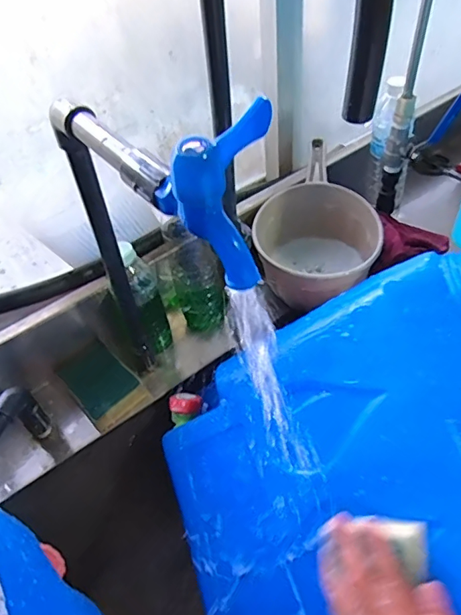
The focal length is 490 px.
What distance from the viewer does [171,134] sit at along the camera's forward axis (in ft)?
2.32

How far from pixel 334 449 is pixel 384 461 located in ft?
0.15

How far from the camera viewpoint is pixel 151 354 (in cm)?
63.1

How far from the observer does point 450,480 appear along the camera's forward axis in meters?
0.38

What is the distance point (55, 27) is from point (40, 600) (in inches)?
22.07

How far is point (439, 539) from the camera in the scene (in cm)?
36.9

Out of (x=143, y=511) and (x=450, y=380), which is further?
(x=143, y=511)

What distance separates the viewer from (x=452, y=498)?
14.78 inches

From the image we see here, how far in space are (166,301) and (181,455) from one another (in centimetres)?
24.5

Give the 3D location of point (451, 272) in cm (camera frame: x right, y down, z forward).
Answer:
(19.4, -3.1, 42.9)

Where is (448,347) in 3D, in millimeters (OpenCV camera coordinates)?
(179, 33, 400)

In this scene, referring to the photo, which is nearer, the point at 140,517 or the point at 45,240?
the point at 45,240

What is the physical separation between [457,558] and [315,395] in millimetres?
165

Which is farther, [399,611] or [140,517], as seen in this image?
[140,517]

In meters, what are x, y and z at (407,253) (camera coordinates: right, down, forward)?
(0.259, -0.079, 0.715)

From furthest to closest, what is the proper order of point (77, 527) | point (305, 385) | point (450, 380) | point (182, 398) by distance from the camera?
point (77, 527) → point (182, 398) → point (305, 385) → point (450, 380)

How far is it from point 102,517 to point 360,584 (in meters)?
0.78

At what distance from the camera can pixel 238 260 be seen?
285mm

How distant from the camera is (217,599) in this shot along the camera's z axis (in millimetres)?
491

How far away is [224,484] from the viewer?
0.50 m

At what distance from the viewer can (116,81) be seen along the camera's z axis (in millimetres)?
623

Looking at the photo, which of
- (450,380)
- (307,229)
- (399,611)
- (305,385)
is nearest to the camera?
(399,611)

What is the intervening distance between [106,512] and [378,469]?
31.04 inches
